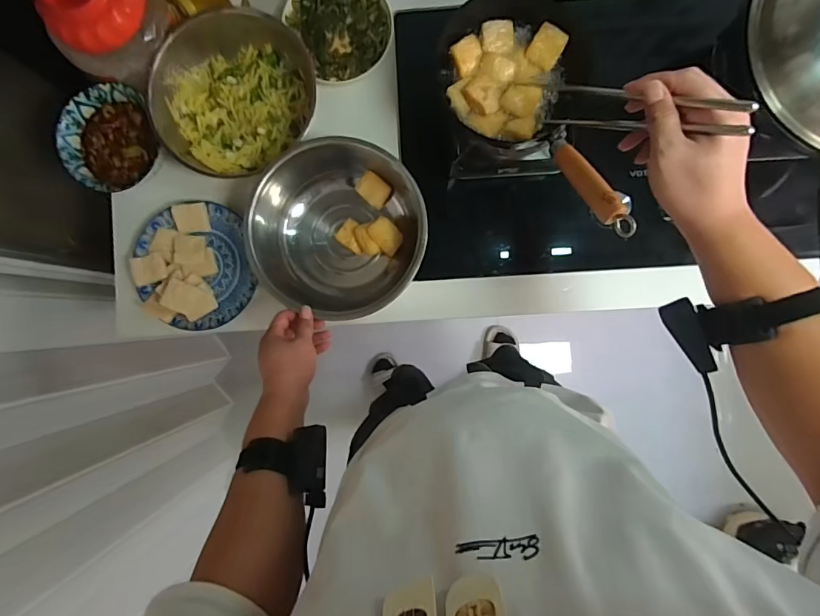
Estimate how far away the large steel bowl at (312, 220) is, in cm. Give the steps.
Edge pixels: (335, 136), (335, 321)
Physical size ≈ 28.7 cm
Size in the image = 321 − 136 = 185 px
Focal length ≈ 440 px
Depth = focal length × physical size ÷ size in the image = 440 × 28.7 ÷ 185 = 68.3 cm
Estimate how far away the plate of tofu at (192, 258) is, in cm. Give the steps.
Edge pixels: (192, 201), (192, 330)
Physical size ≈ 20.8 cm
Size in the image = 330 − 201 = 129 px
Depth = focal length × physical size ÷ size in the image = 440 × 20.8 ÷ 129 = 70.9 cm
